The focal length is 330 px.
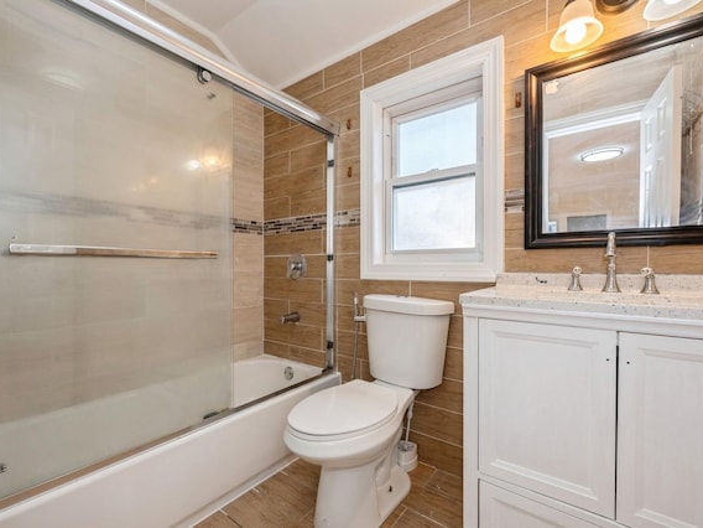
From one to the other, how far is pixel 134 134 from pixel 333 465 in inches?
68.3

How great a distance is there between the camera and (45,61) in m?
1.36

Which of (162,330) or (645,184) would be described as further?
(162,330)

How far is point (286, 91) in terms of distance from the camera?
2.23 m

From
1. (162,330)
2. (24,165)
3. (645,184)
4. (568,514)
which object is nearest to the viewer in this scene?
(568,514)

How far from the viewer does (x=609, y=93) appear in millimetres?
1173

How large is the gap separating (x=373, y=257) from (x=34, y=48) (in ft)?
5.45

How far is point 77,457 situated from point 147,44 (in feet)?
5.00

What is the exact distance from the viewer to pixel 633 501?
79cm

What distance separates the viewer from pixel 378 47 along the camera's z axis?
178cm

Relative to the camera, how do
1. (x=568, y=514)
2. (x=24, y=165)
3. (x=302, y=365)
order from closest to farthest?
(x=568, y=514), (x=24, y=165), (x=302, y=365)

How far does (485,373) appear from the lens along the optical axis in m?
1.00

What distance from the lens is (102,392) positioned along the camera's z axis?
1508mm

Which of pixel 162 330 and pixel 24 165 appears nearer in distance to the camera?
pixel 24 165

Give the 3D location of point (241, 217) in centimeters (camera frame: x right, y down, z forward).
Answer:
(-73, -31, 222)

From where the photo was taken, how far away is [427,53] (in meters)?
1.60

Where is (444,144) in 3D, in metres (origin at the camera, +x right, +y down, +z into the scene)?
(0.49, -0.62, 1.70)

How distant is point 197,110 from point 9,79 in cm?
70

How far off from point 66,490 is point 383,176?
5.77 ft

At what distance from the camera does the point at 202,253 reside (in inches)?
72.6

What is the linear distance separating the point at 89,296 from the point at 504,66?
2070 millimetres

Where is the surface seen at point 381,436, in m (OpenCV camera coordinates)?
(0.11, 0.60, 1.13)

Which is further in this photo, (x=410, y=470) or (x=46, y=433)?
(x=410, y=470)
